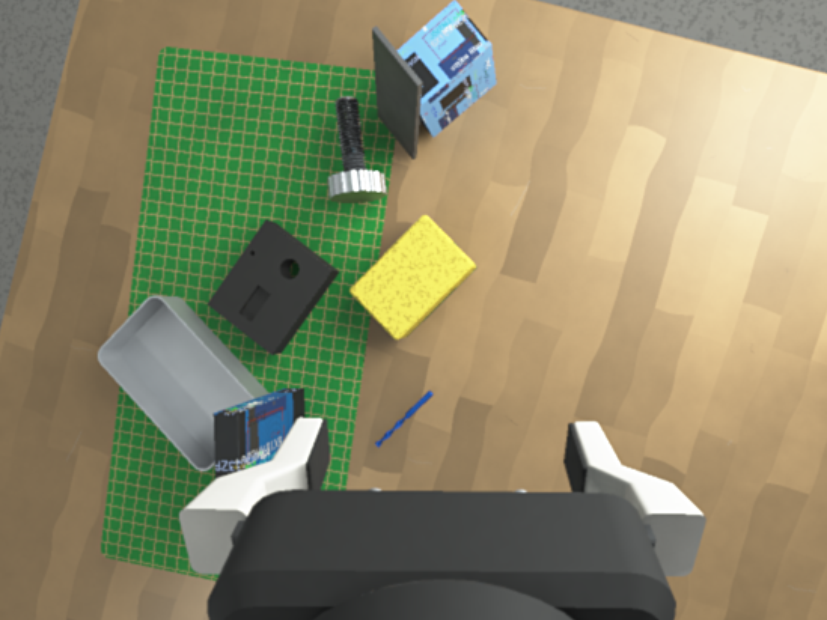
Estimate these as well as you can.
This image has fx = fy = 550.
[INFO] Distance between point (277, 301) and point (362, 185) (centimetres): 12.8 cm
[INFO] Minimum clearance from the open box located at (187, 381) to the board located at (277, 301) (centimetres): 2.3 cm
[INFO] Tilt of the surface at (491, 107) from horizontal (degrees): 0 degrees
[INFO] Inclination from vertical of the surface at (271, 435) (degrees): 0 degrees
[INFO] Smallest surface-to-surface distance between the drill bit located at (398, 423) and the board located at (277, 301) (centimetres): 11.8 cm
